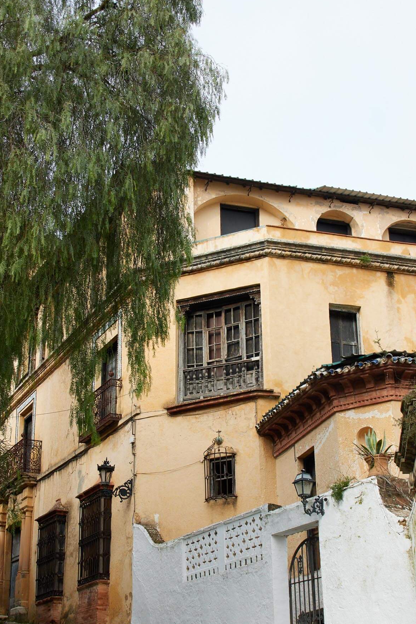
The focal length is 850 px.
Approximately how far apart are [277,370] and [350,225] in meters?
5.49

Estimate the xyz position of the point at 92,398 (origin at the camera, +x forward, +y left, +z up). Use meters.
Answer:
(9.38, 1.29, -0.96)

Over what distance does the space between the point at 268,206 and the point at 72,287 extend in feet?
35.7

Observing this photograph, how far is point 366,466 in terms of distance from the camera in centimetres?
1316

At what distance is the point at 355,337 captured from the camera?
55.6ft

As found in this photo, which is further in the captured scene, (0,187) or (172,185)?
(172,185)

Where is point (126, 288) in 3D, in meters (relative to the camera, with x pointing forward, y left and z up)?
(9.46, 0.91, 0.26)

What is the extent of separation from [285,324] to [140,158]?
779 centimetres

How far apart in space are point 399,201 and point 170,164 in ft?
38.9

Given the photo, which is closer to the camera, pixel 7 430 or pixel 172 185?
pixel 172 185

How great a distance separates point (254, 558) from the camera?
1153 centimetres

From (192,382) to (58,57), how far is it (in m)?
9.07

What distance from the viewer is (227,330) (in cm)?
1694

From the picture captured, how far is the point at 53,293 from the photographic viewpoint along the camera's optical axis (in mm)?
8843

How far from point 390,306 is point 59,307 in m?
9.76

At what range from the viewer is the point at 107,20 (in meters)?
9.49

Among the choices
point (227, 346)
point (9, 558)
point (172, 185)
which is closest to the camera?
point (172, 185)

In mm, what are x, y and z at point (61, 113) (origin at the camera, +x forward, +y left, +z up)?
(8550, 1455, 1962)

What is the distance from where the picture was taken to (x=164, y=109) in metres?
9.28

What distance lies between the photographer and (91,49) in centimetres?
909

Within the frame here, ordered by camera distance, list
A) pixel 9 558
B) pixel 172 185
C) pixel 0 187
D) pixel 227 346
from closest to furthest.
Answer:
pixel 0 187
pixel 172 185
pixel 227 346
pixel 9 558

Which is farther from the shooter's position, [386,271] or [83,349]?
[386,271]

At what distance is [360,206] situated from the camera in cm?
2014
